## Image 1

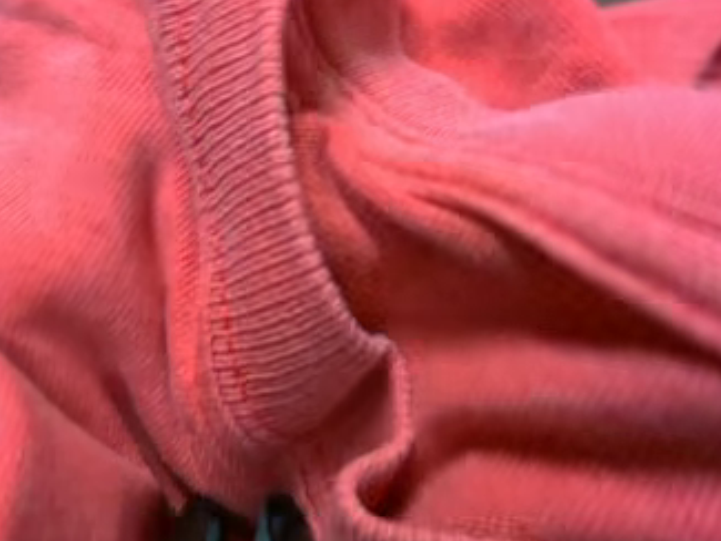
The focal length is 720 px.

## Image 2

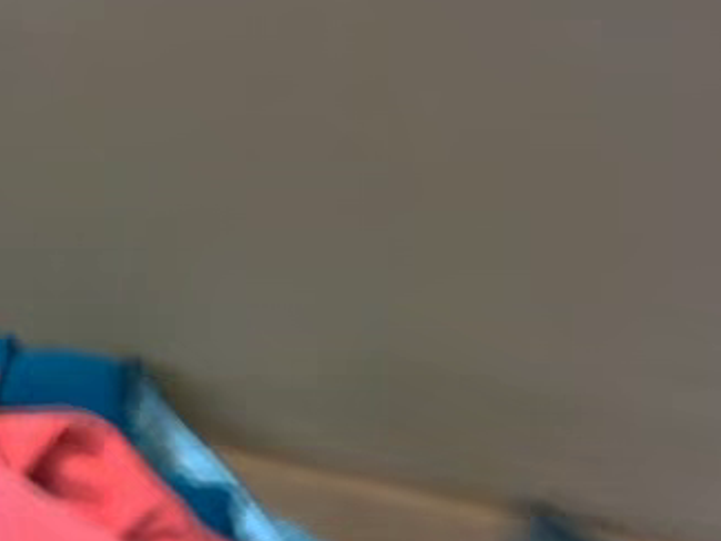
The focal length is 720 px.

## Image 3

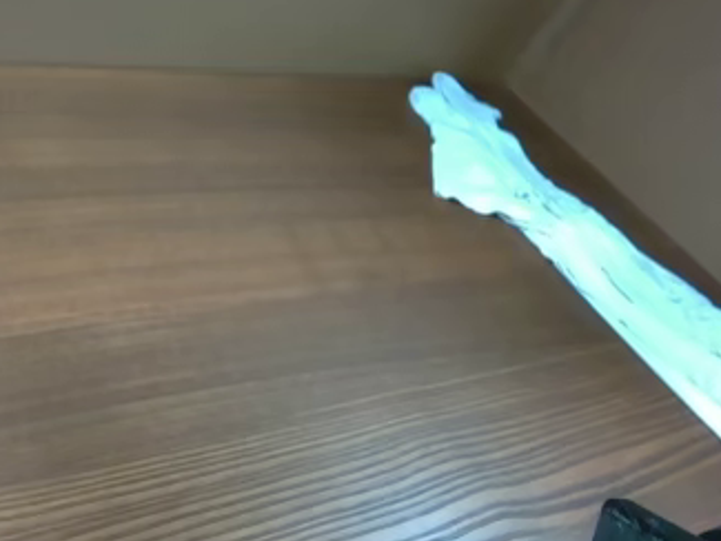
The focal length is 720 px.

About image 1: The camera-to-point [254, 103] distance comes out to 8.0 centimetres.
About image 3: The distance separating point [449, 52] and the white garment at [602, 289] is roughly 43.9 centimetres.
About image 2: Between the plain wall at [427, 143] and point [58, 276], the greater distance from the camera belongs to point [58, 276].
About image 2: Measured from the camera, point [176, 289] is 33.4 centimetres away.
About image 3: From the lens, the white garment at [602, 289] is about 86.8 centimetres away.
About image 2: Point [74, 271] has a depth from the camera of 33.4 centimetres.
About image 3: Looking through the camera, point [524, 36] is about 115.7 centimetres away.
